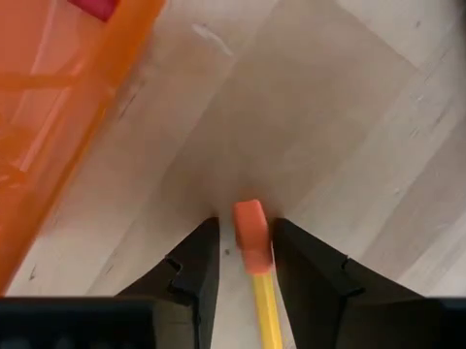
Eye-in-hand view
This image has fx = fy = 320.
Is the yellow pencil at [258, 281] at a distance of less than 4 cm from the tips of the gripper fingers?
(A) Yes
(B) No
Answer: A
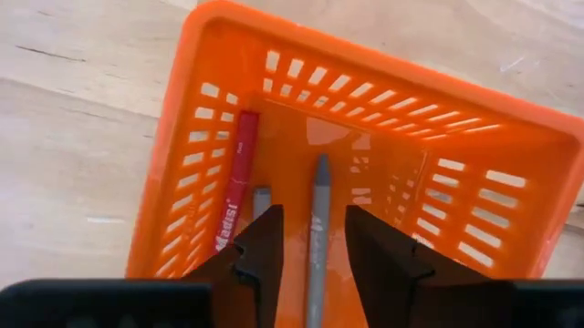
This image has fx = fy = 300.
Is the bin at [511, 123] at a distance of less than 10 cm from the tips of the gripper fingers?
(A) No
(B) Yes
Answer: B
